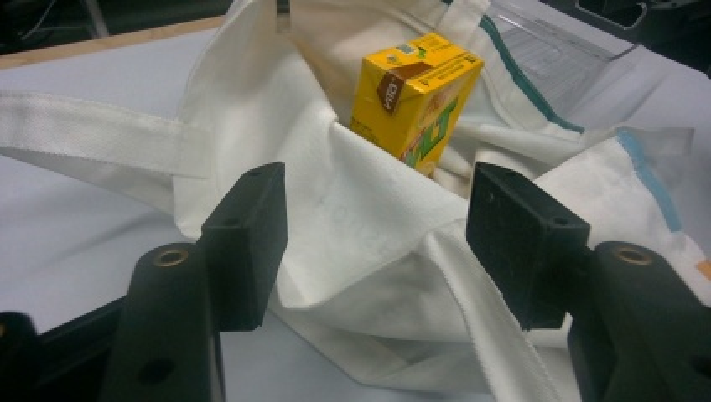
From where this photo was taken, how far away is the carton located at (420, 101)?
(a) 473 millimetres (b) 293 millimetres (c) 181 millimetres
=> c
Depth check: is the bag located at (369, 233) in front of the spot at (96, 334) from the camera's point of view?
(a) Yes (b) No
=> b
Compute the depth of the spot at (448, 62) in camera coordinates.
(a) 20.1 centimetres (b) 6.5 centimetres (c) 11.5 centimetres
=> a
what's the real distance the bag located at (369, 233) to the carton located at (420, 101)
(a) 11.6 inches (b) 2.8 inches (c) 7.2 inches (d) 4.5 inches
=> b
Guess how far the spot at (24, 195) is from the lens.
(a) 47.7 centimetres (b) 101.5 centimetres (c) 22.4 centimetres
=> c
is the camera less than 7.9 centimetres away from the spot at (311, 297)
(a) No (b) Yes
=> a
